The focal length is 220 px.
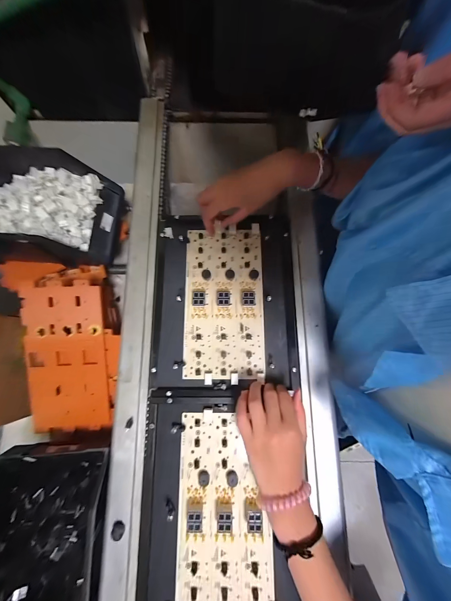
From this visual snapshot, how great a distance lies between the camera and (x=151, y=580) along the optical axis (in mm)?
300

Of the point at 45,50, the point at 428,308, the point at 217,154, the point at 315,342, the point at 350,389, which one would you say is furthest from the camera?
the point at 217,154

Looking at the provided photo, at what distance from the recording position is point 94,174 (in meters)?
0.370

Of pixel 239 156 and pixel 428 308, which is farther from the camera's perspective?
pixel 239 156

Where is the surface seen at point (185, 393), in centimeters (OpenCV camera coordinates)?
(-6.2, 14.3, 34.0)

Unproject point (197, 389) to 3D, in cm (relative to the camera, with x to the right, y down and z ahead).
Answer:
(-4.4, 13.8, 34.6)

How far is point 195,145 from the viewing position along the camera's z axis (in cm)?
59.0

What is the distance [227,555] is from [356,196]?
54.2 cm

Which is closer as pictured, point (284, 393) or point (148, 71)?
point (284, 393)

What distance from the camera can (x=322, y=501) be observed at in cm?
32.6

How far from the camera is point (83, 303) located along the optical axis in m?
0.352

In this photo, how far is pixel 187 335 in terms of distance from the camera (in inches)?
14.52

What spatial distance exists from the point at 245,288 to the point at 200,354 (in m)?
0.135

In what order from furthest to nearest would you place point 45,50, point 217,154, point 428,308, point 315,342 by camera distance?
point 217,154, point 45,50, point 315,342, point 428,308

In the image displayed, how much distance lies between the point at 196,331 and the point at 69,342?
204 mm

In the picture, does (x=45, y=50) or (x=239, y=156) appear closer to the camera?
(x=45, y=50)

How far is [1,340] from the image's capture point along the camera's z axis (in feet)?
1.232

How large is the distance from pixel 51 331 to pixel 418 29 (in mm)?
689

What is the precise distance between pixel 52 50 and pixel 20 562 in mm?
862

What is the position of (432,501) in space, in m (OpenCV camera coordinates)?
(0.170, 0.165, 0.183)

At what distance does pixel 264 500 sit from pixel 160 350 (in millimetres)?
237

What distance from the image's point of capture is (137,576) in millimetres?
297

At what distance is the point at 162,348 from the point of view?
36.0cm
